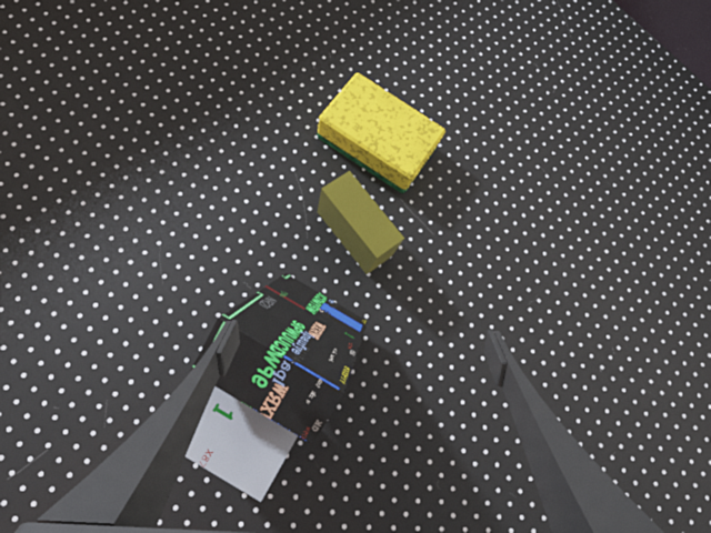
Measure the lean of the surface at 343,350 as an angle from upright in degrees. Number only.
31
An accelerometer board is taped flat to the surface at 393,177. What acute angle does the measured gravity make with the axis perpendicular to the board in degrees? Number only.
90
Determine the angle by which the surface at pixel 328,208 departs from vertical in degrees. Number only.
0
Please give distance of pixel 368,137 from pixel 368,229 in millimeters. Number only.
82
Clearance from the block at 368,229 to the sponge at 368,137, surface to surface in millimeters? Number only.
30
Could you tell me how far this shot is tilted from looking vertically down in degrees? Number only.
20
